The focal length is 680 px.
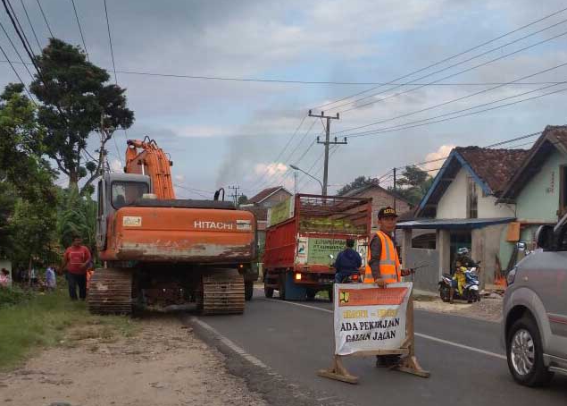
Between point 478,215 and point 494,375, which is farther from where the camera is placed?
point 478,215

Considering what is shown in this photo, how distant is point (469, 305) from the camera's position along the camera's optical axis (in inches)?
764

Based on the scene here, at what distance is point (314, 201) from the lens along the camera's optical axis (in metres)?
20.2

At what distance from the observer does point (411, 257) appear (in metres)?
28.5

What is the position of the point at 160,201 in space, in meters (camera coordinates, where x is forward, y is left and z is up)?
(13.03, 2.36, 0.03)

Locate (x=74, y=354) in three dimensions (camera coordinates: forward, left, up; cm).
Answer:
(912, 280, -203)

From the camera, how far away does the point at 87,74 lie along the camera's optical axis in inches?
1349

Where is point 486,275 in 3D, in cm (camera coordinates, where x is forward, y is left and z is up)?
(2504, -745, -268)

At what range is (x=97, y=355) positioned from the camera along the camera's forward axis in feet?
29.7

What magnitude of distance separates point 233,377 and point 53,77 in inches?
1171

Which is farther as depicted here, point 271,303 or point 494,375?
point 271,303

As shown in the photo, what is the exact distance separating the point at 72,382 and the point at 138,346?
8.62 ft

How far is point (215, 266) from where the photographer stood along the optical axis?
45.9 feet

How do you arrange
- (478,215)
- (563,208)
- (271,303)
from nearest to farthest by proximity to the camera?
(271,303)
(563,208)
(478,215)

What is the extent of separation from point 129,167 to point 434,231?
19.1m

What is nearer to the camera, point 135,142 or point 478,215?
point 135,142

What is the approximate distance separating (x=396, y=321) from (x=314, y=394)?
1528 mm

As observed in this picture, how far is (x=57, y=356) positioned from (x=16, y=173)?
7.63m

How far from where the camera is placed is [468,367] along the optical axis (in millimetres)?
8181

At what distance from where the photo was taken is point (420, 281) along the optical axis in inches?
1081

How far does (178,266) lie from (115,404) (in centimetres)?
769

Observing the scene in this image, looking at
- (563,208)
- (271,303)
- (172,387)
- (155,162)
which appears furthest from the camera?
(563,208)

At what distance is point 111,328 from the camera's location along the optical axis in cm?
1154
